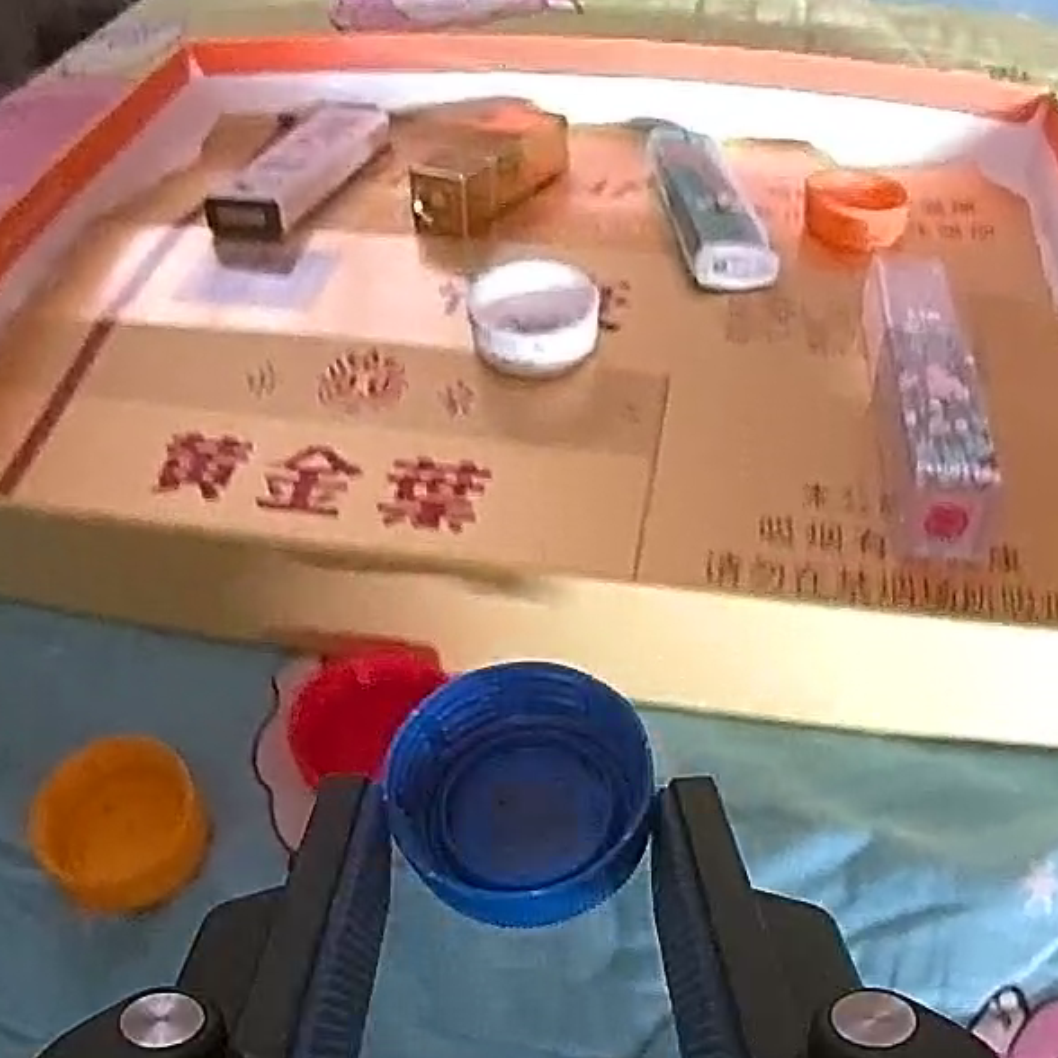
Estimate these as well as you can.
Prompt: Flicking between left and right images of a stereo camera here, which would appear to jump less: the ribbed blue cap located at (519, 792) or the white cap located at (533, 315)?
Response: the white cap

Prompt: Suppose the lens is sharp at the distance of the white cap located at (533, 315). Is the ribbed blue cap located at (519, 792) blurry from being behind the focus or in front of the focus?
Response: in front of the focus

